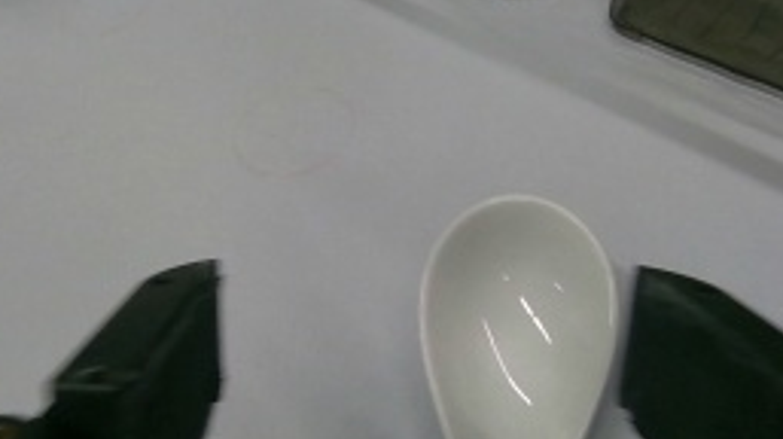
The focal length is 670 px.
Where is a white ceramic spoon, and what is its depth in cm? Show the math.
Position in the image: (519, 333)
Edges: (437, 408), (595, 408)
Size in pixels = 595 - 437 = 158 px
True size ≈ 3.4 cm
Depth = focal length · true size / size in pixels = 670 · 3.4 / 158 = 14.4 cm
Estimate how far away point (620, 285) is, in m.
0.160
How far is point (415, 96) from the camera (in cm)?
20.9
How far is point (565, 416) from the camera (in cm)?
14.3
